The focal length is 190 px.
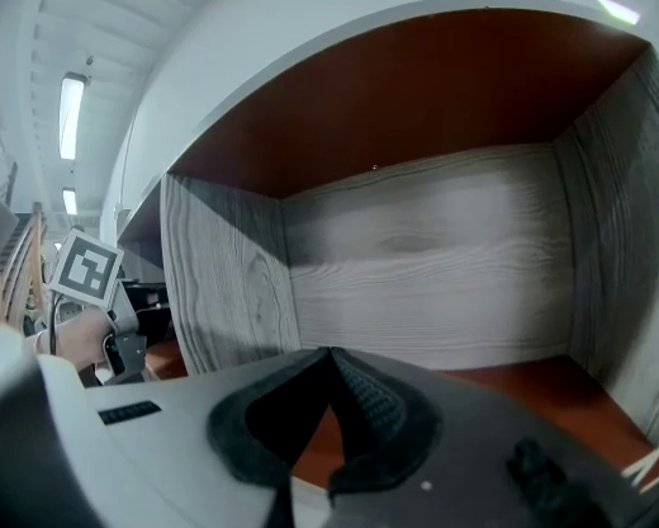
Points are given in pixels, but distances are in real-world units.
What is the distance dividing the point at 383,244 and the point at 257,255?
0.407ft

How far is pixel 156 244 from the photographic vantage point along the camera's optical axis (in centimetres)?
31.7

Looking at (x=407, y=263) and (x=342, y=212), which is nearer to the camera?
(x=407, y=263)

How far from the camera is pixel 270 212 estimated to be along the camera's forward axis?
0.207m

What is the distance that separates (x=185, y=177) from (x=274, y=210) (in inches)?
4.16

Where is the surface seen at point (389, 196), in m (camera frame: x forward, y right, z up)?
(0.168, 0.057, 0.063)

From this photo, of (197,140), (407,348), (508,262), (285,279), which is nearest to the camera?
(197,140)

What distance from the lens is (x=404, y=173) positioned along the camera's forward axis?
0.159 m

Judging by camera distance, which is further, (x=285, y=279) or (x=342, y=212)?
(x=285, y=279)

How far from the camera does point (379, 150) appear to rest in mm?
136

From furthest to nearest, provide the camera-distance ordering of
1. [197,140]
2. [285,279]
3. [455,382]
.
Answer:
[285,279], [197,140], [455,382]

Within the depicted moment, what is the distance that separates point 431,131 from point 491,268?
0.401ft

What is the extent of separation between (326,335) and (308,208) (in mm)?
146

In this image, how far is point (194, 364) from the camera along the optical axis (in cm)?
11.5

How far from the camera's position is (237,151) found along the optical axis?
109mm

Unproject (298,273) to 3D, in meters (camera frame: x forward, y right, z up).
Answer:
(0.223, -0.037, -0.011)

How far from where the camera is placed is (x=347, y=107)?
0.278ft

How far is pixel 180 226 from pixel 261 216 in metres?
0.088

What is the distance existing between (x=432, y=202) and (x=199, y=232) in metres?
0.196

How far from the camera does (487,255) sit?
137 millimetres

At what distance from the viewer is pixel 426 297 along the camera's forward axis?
164mm

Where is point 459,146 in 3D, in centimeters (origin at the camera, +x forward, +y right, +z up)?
(12.7, 11.1, 9.9)

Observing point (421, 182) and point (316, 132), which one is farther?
point (421, 182)
